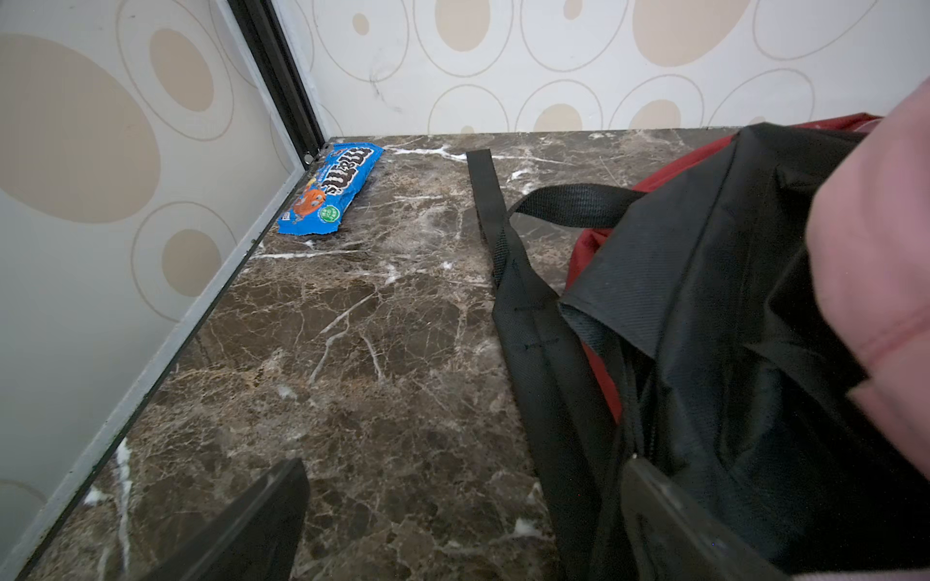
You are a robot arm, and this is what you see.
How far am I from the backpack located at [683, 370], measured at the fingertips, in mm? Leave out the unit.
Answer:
94
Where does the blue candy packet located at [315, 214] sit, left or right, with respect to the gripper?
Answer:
left
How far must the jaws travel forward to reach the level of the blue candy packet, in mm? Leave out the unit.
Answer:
216
